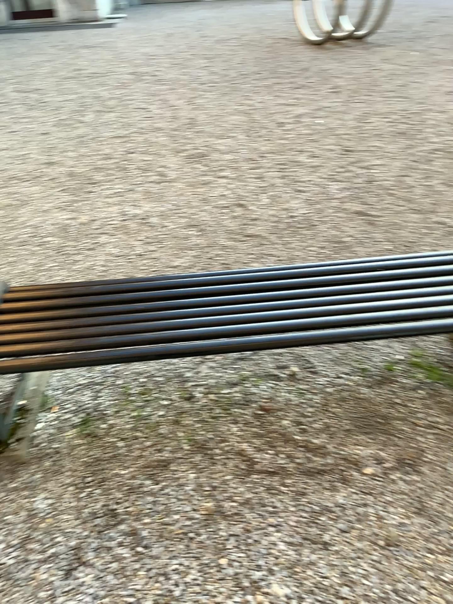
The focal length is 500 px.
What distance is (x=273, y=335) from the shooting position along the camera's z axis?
1.70 metres

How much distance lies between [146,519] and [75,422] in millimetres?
553

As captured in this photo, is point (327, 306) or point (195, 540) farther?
point (327, 306)

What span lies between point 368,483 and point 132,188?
3.10 metres

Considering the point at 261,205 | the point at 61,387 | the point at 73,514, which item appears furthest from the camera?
the point at 261,205

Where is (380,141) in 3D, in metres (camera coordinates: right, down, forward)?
(1.50, -1.50, 4.86)

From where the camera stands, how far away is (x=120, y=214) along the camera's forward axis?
3699 millimetres

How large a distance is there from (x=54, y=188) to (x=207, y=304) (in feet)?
9.35

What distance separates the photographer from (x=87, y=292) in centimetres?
197

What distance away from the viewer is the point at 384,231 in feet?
10.9

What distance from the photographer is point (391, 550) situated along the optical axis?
1531 millimetres

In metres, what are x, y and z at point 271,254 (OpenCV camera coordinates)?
(0.29, -0.25, 3.12)

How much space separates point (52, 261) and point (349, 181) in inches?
94.8

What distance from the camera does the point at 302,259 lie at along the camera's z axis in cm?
308

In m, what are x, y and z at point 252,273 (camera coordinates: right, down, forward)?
(0.11, -0.09, 2.10)

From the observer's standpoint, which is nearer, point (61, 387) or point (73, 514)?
point (73, 514)

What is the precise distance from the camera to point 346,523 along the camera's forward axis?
5.27ft

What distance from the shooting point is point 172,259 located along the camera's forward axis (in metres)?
3.12

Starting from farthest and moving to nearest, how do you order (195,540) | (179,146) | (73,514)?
(179,146), (73,514), (195,540)

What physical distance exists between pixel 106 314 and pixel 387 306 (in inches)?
40.1

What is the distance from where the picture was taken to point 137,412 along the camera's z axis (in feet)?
6.76

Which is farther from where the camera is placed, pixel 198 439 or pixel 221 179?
pixel 221 179

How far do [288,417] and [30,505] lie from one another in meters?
0.99
